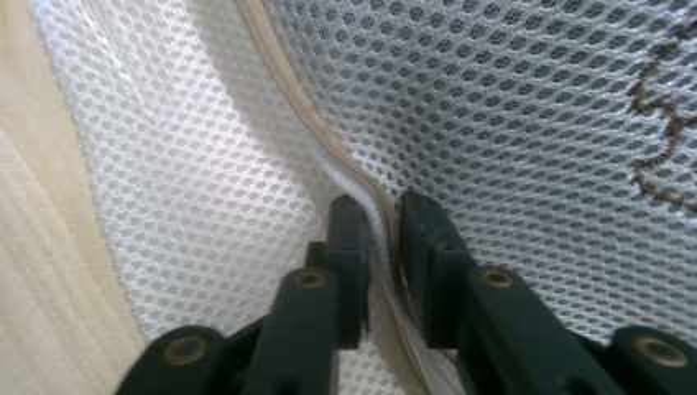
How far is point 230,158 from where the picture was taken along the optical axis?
0.313 ft

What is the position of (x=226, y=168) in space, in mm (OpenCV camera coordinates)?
(-33, -8, 96)

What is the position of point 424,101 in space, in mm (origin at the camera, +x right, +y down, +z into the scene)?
(20, -24, 91)

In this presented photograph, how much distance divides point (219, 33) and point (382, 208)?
0.207 feet

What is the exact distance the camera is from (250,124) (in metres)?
0.095

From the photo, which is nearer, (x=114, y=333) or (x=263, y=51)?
(x=263, y=51)

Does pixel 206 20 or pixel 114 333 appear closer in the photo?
pixel 206 20

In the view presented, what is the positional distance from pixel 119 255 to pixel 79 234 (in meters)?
0.025

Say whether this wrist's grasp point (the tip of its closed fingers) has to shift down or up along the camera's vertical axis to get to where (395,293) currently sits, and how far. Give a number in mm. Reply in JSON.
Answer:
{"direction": "down", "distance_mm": 21}

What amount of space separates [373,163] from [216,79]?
0.156ft

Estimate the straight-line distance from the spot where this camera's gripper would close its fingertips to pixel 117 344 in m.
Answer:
0.092

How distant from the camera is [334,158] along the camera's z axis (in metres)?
0.096

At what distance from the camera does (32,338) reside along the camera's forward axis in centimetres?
10.9

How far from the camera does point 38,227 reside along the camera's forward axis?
111 millimetres

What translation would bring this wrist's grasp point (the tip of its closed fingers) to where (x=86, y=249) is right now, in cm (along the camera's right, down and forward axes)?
(-9.2, 1.0, 0.0)

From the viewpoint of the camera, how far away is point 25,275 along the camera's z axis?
109mm

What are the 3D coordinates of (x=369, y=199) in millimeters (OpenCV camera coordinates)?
(6, 1, 100)

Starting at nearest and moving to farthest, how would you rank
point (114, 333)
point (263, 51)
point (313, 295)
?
point (313, 295) < point (263, 51) < point (114, 333)

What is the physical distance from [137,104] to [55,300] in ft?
0.229

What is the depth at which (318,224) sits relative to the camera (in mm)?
102

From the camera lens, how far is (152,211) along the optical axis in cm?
9.4

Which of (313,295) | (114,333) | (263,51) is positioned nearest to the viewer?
(313,295)

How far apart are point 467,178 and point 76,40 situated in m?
0.106

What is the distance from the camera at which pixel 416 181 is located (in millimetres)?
102

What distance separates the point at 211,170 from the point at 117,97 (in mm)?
29

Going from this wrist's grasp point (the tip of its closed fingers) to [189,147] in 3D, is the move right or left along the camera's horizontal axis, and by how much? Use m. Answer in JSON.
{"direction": "left", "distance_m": 0.050}
